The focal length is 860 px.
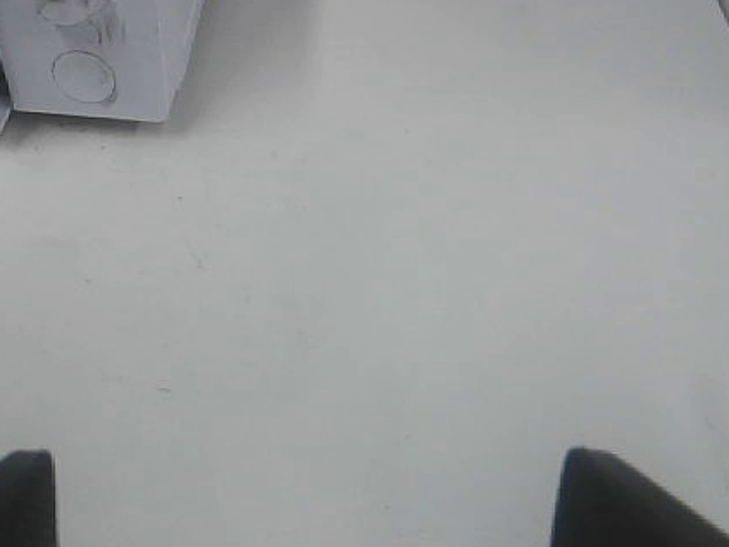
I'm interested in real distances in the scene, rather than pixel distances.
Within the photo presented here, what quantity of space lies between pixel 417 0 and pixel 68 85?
282mm

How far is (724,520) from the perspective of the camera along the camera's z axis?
39.1cm

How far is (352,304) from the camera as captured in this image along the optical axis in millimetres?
450

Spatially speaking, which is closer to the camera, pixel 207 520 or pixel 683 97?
pixel 207 520

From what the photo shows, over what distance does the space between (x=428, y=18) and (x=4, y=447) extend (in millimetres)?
424

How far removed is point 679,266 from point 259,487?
268 mm

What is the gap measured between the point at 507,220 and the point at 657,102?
165 millimetres

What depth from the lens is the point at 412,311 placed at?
45.1 cm

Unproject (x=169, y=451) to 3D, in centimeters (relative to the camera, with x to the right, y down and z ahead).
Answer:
(-8.8, 8.1, 38.4)

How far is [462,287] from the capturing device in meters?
0.465

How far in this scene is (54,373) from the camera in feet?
1.330

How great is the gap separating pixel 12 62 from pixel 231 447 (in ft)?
0.843

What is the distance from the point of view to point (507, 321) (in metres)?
0.452

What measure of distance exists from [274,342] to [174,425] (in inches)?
2.62

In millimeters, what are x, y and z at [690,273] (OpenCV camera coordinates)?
(179, 0, 490)

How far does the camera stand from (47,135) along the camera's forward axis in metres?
0.517

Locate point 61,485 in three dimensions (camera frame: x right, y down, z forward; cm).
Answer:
(-13.2, 9.3, 36.8)

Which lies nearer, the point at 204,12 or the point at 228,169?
the point at 228,169

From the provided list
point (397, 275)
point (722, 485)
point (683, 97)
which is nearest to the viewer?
point (722, 485)

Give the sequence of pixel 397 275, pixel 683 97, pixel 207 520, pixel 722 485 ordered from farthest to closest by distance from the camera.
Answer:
pixel 683 97 → pixel 397 275 → pixel 722 485 → pixel 207 520

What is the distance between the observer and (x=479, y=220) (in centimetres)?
50.2

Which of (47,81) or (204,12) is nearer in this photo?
(47,81)

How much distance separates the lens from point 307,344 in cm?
43.0
